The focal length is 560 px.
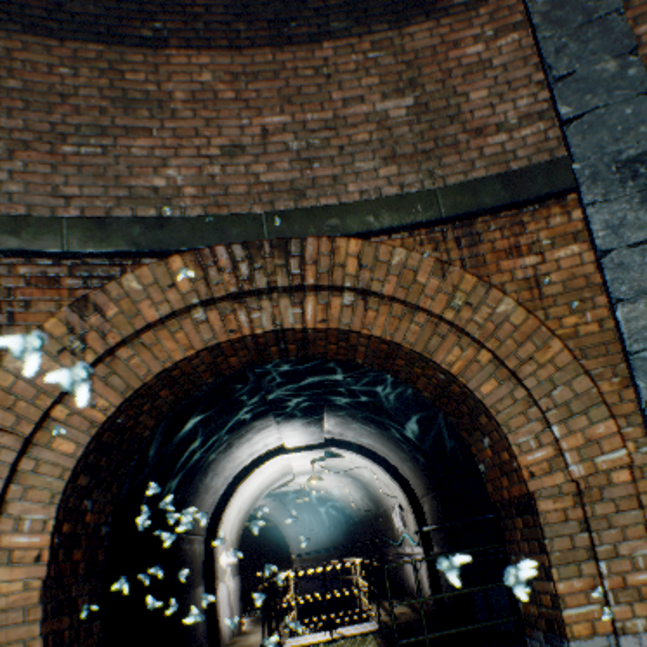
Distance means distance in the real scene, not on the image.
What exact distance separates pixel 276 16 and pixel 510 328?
359 cm

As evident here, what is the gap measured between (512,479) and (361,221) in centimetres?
232

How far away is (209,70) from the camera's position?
524 cm

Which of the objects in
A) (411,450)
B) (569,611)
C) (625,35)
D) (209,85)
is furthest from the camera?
(411,450)

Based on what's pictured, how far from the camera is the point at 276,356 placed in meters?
4.88

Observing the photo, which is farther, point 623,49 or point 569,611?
point 623,49

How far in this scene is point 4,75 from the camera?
4.90 m

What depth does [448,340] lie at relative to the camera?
13.6ft

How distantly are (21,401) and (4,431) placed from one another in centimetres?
21

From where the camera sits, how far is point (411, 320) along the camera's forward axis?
4.27 meters

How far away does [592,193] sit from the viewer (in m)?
4.05

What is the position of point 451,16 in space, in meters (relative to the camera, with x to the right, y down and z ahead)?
(1.18, -2.66, 5.21)

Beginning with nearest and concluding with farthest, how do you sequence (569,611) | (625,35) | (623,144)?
(569,611) → (623,144) → (625,35)

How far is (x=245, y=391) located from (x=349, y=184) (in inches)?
147

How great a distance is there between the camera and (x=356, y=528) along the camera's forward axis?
18180 millimetres

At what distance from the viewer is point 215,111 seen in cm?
508

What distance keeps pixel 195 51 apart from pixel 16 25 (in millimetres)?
1327

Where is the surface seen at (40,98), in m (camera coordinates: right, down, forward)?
(-2.12, -1.67, 4.89)

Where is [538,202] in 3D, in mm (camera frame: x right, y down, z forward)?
(1711, -936, 4344)

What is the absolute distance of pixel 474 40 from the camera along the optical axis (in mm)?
5066

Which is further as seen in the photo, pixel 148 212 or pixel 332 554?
pixel 332 554

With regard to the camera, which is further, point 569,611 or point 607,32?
point 607,32

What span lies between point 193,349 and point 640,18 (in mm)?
4410
